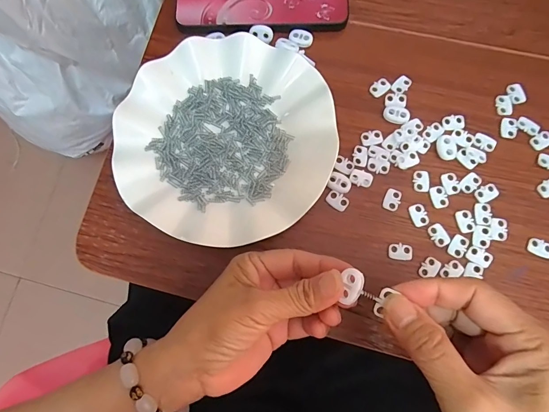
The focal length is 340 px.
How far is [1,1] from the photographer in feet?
1.41

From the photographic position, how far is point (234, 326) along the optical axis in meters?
0.20

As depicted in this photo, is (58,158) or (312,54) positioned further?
(58,158)

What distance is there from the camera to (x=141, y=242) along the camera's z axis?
29.2 centimetres

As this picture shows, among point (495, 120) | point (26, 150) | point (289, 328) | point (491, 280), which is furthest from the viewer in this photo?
point (26, 150)

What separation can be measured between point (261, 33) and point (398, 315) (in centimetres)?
27.1

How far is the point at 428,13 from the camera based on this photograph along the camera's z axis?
343 mm

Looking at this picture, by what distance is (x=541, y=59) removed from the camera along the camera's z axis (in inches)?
13.14

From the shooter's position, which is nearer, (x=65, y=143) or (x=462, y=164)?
(x=462, y=164)

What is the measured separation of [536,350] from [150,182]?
0.27 meters

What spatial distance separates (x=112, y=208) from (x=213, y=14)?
0.678ft

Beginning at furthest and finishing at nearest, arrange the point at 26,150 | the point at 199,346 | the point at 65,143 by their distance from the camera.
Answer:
the point at 26,150 > the point at 65,143 > the point at 199,346

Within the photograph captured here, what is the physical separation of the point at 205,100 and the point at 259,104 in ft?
0.16

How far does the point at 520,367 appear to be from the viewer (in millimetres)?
179

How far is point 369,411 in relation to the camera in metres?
0.38

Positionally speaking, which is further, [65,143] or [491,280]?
[65,143]

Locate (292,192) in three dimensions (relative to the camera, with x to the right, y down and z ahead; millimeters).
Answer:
(14, -11, 287)

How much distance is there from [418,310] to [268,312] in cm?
8.5

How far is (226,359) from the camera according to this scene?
0.675 feet

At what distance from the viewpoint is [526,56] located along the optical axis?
0.34m

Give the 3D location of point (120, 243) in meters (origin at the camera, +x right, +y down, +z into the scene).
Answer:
(-0.134, 0.032, 0.289)

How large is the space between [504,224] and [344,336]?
0.527ft

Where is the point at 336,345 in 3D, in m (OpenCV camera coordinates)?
(0.072, 0.164, 0.412)
